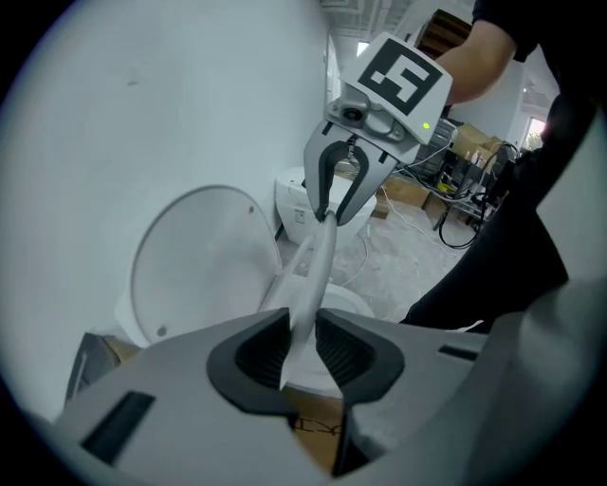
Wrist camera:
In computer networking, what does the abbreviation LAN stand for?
Local area network
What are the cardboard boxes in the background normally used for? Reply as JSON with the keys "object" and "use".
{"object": "cardboard box", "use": "storing and shipping goods"}
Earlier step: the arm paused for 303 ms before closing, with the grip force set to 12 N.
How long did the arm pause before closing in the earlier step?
The arm paused for 303 ms before closing.
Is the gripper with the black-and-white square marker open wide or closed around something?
It is closed around a pale, curved piece.
Let me know the depth of the point at <268, 127>. (in cm) Return JSON.
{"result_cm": 67.1}
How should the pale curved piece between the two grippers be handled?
Hold it firmly but gently, and move both grippers together so it isn't twisted or strained.
Hey, which is nearer the camera, the point at <369, 224> or the point at <327, 156>? Return JSON.
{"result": "point at <327, 156>"}
Determine whether the lid at <199, 271> is positioned at a distance of less than 10 centimetres from the camera. Return JSON.
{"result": false}
